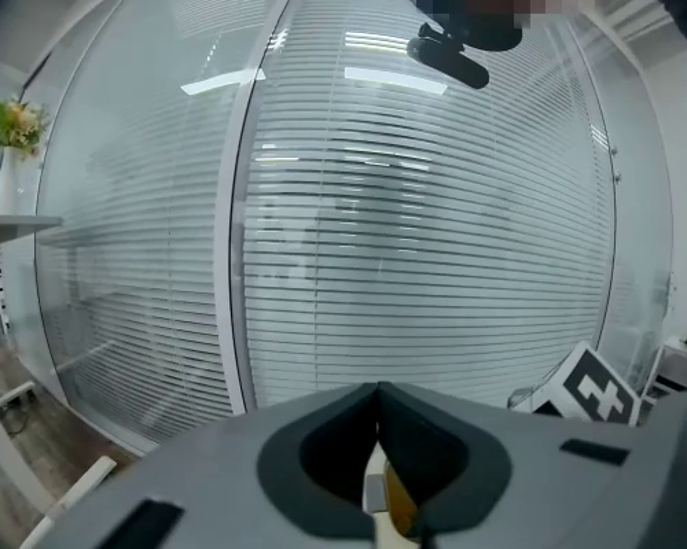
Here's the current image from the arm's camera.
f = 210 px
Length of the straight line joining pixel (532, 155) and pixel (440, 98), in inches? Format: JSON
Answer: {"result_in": 9.5}
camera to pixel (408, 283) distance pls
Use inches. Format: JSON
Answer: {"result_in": 14.6}
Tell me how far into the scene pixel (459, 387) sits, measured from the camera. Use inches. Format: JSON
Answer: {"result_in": 15.6}
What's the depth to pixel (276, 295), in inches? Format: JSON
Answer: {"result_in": 15.1}
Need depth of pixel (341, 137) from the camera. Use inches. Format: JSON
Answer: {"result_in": 13.1}
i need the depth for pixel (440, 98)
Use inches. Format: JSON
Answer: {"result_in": 12.1}
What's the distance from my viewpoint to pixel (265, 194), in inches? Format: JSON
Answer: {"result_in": 13.9}
